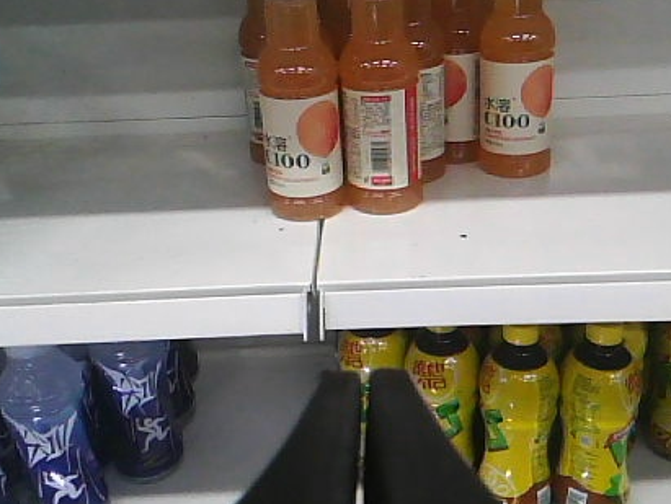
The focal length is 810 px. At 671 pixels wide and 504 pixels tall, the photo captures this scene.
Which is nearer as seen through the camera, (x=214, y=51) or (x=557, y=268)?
(x=557, y=268)

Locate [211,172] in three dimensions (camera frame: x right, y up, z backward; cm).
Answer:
(-11.8, 7.6, -76.5)

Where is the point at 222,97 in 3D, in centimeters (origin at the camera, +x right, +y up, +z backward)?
(-11.9, 16.4, -85.2)

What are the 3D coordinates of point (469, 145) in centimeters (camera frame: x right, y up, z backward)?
(12.3, 9.8, -73.8)

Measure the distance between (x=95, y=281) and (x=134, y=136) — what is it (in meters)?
0.317

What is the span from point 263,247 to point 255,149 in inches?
7.07

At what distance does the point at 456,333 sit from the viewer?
697 mm

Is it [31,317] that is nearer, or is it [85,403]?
[31,317]

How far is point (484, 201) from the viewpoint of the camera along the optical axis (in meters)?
0.671

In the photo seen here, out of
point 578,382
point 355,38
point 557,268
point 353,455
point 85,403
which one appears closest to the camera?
point 353,455

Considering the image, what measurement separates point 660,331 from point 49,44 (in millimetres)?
668

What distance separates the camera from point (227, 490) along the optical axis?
810mm

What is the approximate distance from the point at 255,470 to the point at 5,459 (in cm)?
23.3

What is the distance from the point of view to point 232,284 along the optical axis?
0.571 meters

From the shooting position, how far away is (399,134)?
62.7 centimetres

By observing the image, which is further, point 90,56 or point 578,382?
point 90,56

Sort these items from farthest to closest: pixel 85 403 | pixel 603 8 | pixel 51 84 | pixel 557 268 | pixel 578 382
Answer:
pixel 51 84, pixel 603 8, pixel 85 403, pixel 578 382, pixel 557 268

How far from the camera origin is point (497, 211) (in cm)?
65.0

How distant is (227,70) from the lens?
2.761 feet

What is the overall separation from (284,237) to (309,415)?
0.534 m

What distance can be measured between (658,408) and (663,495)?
7.9cm

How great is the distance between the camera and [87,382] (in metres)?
0.744

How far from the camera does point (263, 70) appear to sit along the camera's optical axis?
0.617 meters
